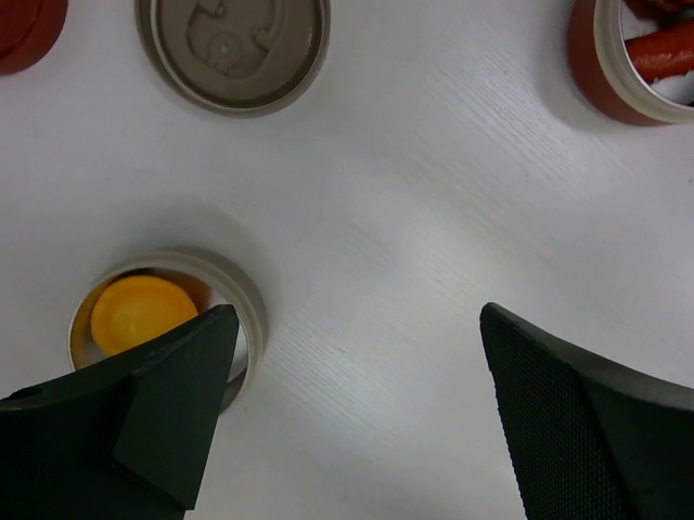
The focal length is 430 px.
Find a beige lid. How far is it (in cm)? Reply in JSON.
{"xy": [242, 56], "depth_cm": 26.4}
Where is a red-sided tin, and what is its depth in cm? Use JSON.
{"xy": [33, 24], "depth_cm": 25.4}
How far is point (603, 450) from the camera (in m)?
0.074
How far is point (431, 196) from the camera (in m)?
0.288
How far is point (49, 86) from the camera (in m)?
0.271
